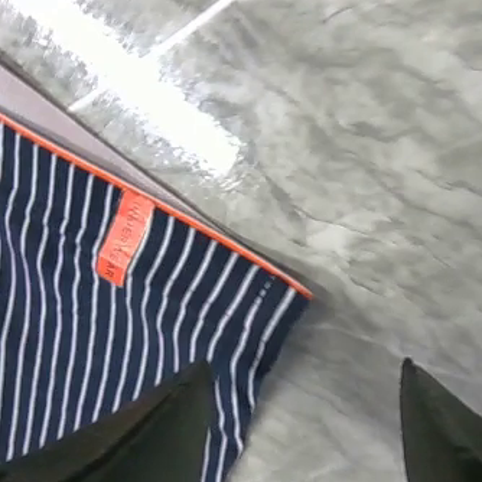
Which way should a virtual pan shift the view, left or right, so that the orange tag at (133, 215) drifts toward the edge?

right

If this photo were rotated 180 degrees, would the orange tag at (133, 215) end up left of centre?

no

